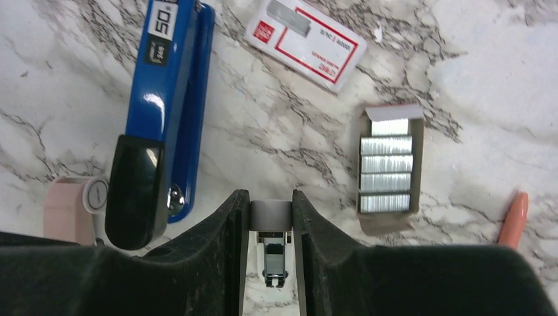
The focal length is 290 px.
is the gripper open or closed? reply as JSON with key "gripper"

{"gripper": "closed"}

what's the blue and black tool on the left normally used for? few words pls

fastening sheets of paper together

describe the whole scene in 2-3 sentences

A pale marble-look surface with dark veins is seen from above, with a blue and black stapler on the left and a red-and-white printed packet at the top. On the right there is a small open box holding silvery strips, with a reddish stick-like item near the edge. Part of a pink object shows at the far left, and the dark gripper fingers are at the bottom.

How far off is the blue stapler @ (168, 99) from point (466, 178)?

8.0 inches

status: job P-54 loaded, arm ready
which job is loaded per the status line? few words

job P-54

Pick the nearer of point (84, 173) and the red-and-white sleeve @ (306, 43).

the red-and-white sleeve @ (306, 43)

